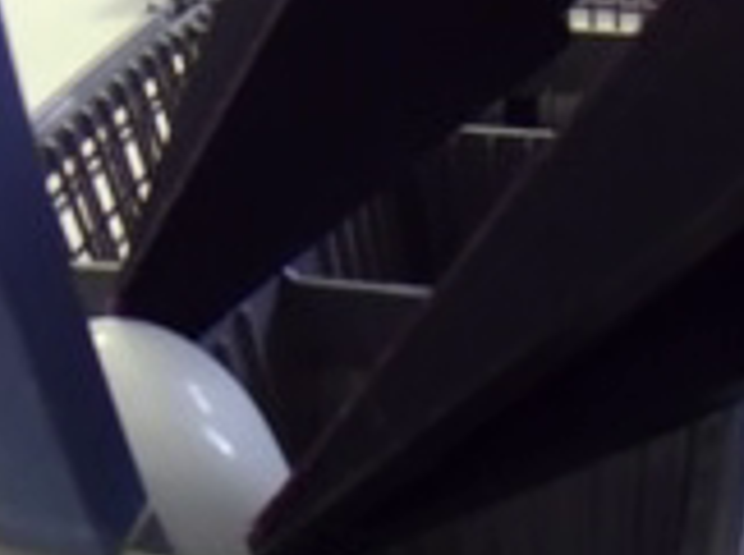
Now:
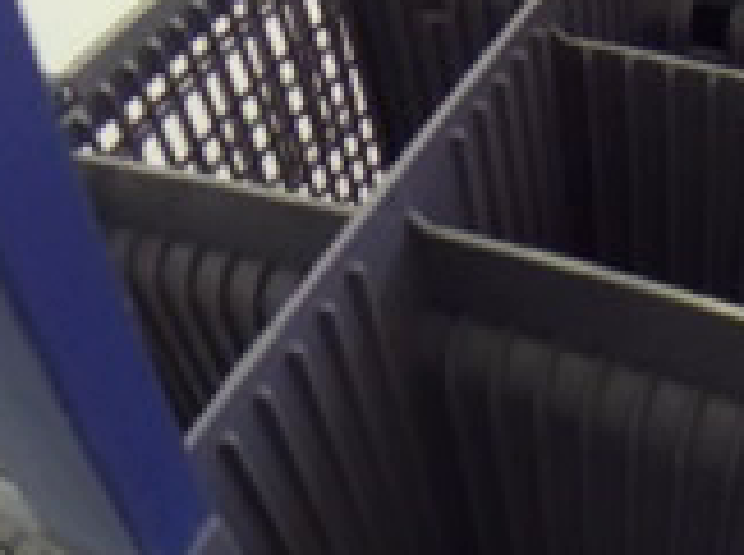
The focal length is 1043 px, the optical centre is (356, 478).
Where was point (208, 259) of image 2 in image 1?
out of view
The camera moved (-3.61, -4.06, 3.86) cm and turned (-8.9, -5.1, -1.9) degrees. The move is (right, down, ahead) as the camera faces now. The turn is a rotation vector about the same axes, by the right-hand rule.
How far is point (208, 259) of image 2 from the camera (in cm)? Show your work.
In image 1: out of view, so can't triangulate
Depth ≈ 17.1 cm
